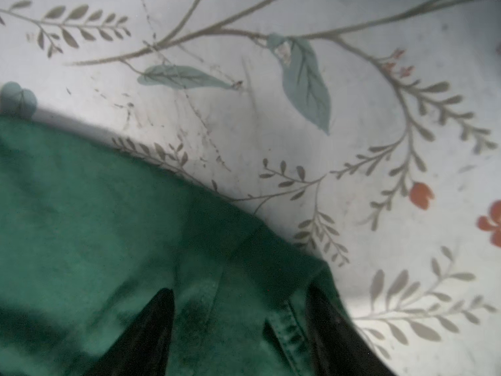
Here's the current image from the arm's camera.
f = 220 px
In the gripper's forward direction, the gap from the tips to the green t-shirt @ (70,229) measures 2 cm.
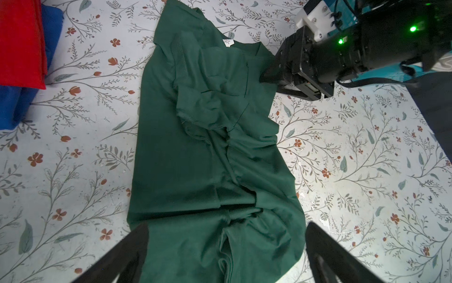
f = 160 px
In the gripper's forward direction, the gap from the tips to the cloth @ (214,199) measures 11 cm.
